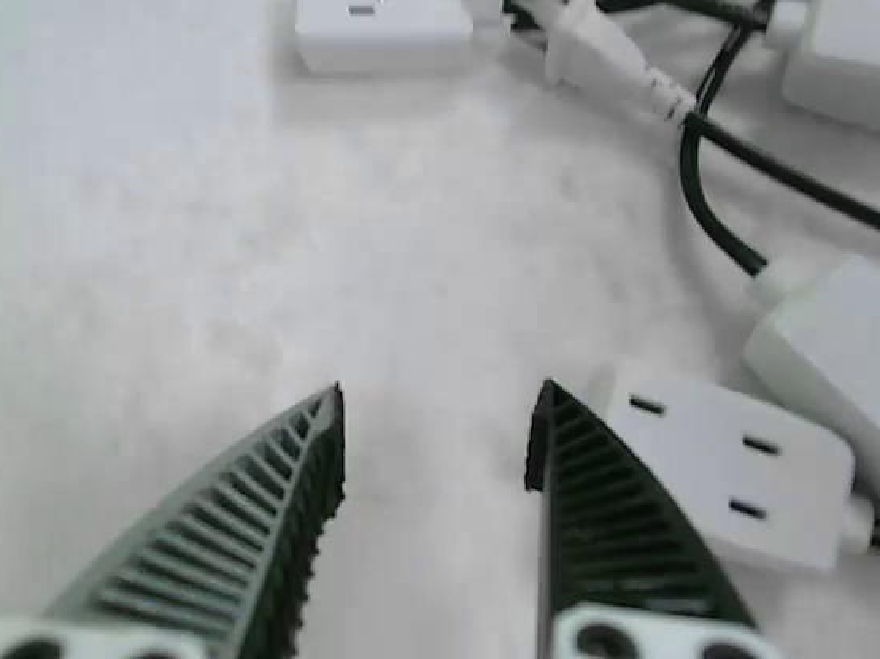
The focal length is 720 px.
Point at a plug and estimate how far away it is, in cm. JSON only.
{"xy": [382, 7], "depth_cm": 19.0}
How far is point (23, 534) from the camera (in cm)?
18.2
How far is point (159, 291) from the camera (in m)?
0.198
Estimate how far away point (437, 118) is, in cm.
19.8
